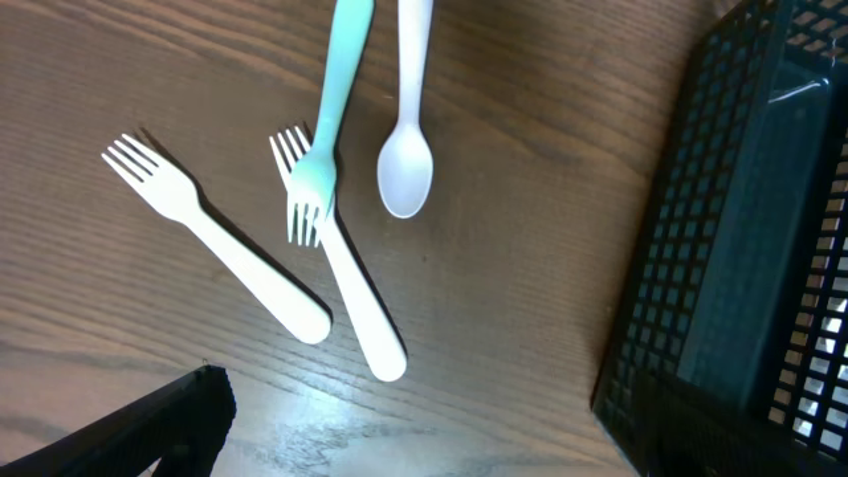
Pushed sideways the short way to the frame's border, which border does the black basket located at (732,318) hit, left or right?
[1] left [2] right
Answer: 2
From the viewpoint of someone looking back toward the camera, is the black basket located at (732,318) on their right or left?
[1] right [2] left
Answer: 2
